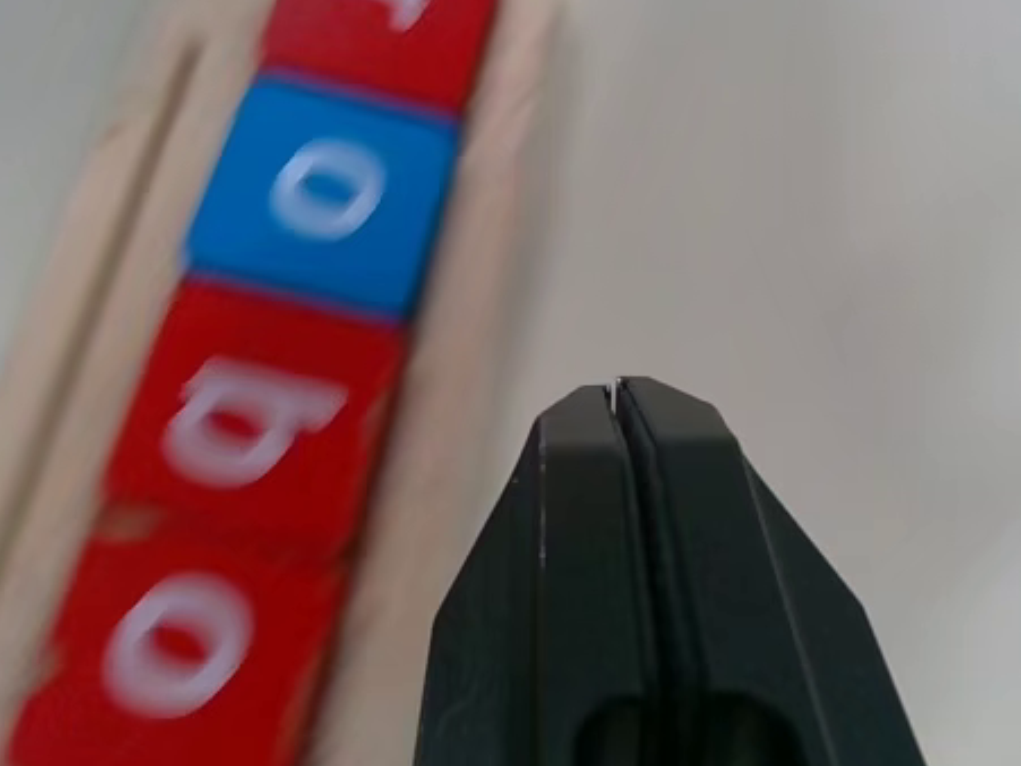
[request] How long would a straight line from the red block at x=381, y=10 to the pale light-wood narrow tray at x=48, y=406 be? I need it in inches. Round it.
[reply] Approx. 3 inches.
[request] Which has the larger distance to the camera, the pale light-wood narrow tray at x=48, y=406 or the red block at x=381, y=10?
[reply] The red block.
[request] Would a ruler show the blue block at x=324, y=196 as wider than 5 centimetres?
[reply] No.
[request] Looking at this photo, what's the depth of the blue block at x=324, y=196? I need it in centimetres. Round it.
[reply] Approx. 13 centimetres.
